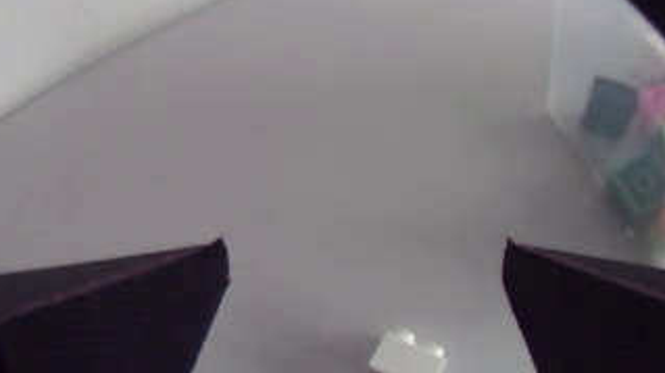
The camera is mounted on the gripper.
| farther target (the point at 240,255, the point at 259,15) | point at 259,15 |
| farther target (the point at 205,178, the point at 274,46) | point at 274,46 |
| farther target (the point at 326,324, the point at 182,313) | point at 326,324 |
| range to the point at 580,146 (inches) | 10.5 |
